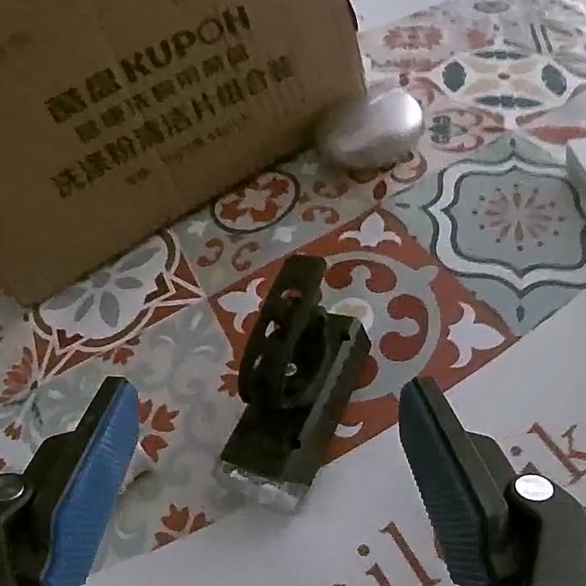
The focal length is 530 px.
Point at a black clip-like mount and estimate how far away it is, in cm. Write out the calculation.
Location: (305, 357)
Edges: (252, 497), (322, 307)
Size in pixels = sqrt((322 - 252)**2 + (497 - 307)**2) = 202 px
Physical size ~ 6.4 cm
Distance from the camera = focal length * physical size / size in pixels = 530 * 6.4 / 202 = 16.8 cm
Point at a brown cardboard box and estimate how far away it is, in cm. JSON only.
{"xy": [120, 80], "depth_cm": 22.2}
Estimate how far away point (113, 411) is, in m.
0.103
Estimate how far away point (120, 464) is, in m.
0.101
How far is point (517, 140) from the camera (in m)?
0.253
